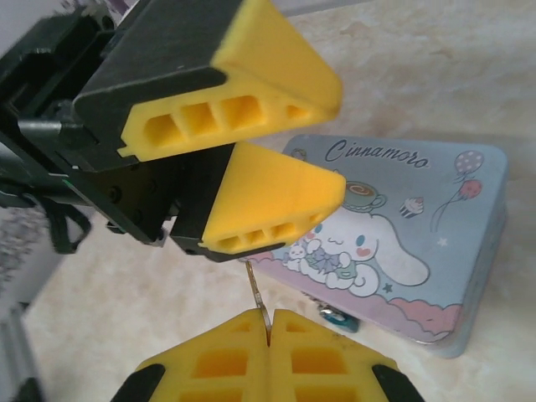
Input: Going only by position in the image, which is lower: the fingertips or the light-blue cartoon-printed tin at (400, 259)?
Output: The fingertips.
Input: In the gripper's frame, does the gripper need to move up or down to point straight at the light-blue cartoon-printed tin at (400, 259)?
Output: Down.
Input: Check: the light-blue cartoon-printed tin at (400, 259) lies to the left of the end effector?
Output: No.
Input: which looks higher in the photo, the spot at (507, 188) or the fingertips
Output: The spot at (507, 188).
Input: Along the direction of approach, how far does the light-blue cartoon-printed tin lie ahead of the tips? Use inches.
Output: 3.8 inches.
